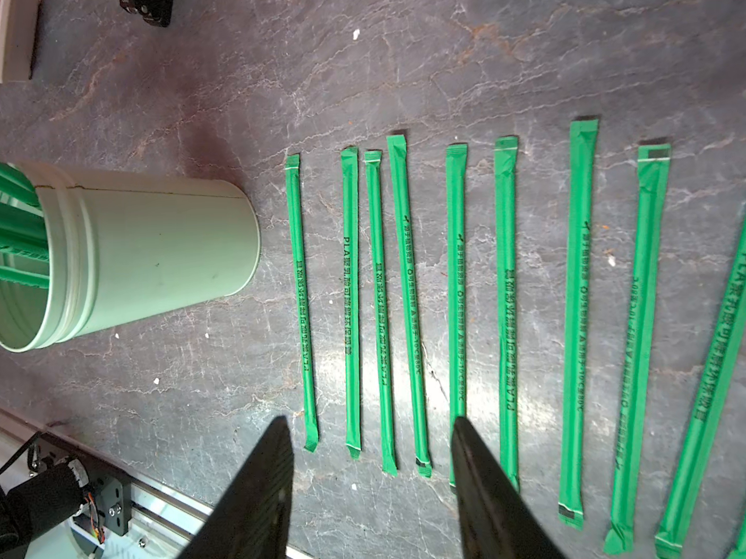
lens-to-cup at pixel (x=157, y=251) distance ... 9.6 inches
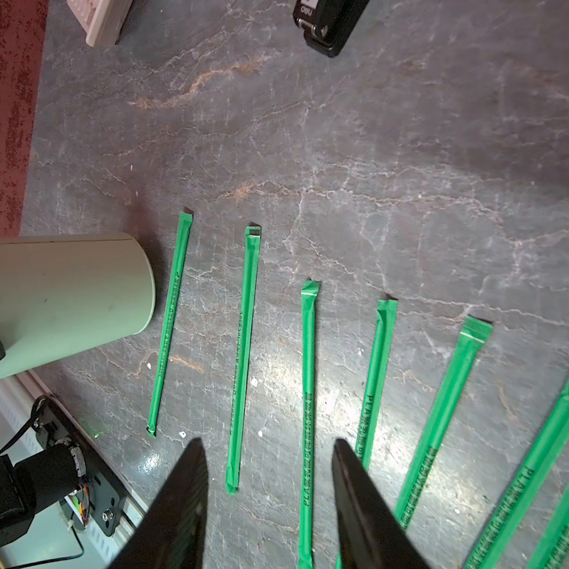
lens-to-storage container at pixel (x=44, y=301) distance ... 9.6 inches
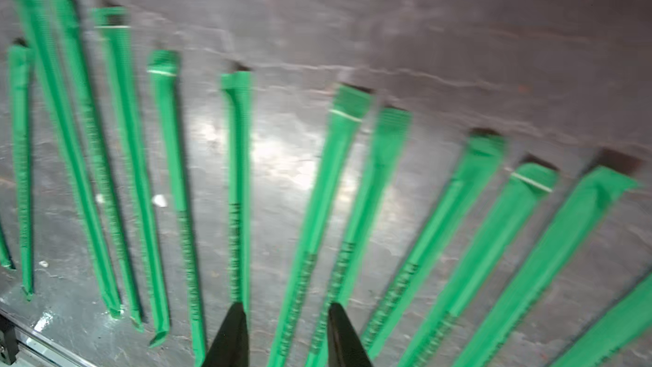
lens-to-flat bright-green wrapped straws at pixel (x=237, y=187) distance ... 6.7 inches
